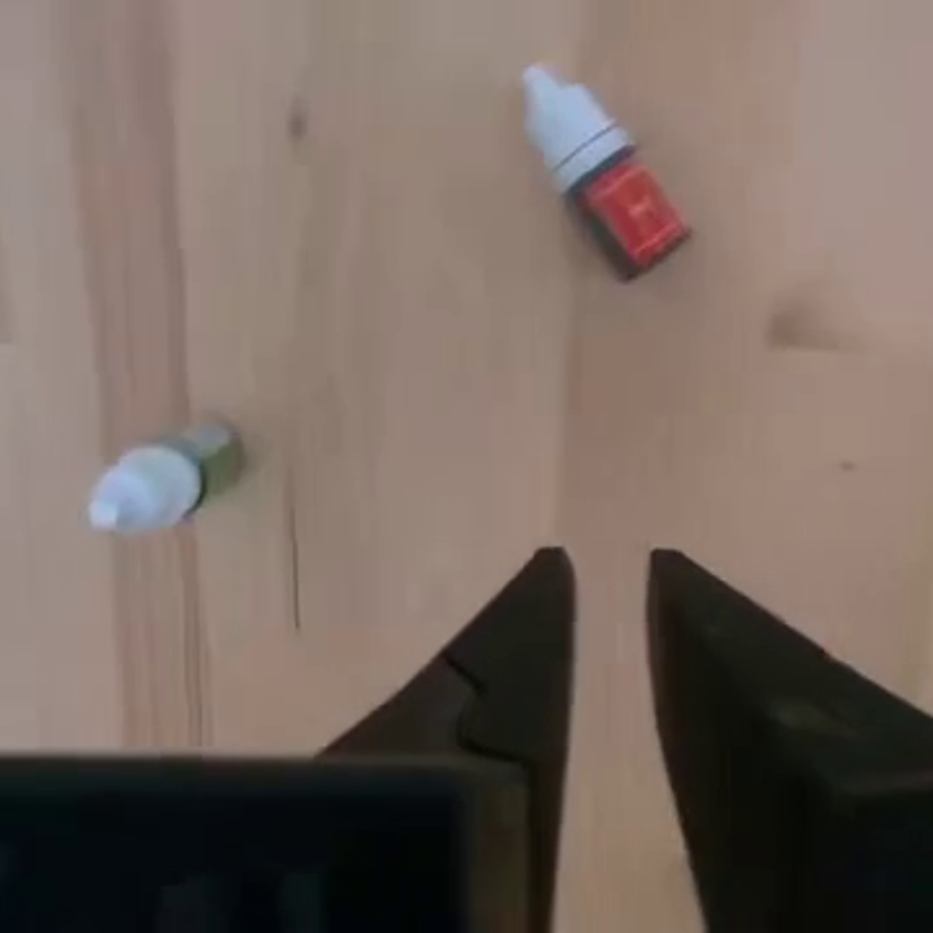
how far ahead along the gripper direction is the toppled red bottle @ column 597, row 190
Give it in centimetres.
About 9.0 cm, forward only.
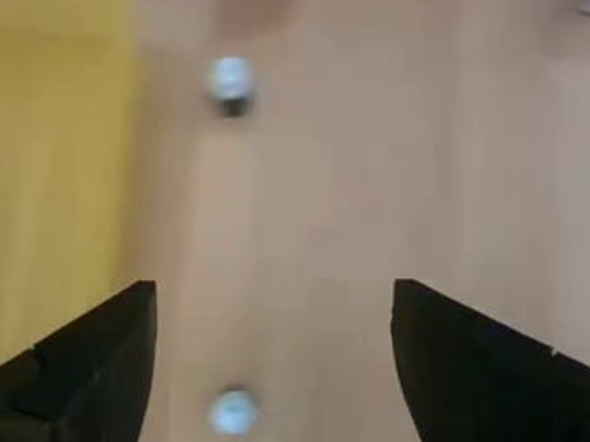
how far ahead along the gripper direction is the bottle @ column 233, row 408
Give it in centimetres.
About 12.3 cm, forward only.
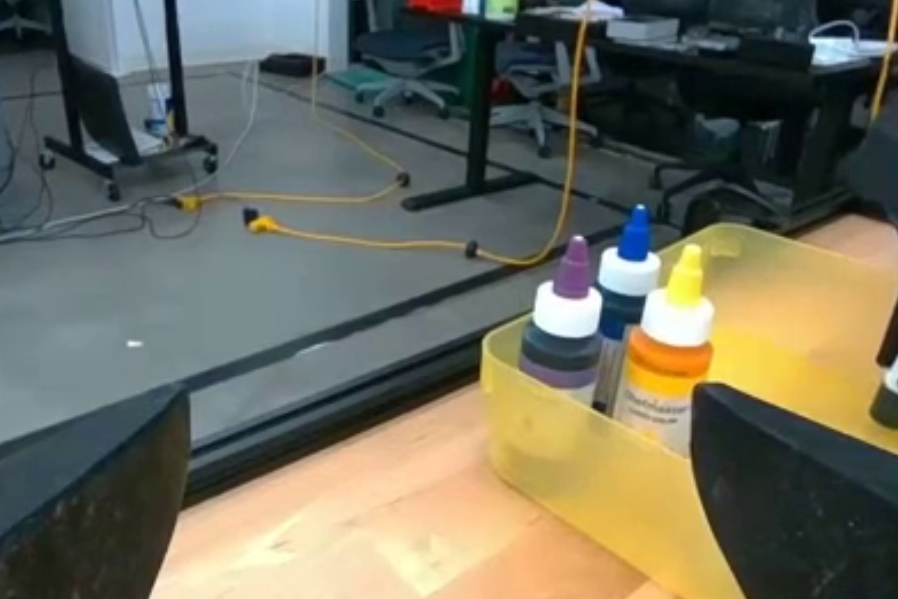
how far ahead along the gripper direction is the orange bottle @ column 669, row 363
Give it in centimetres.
About 17.7 cm, forward only.
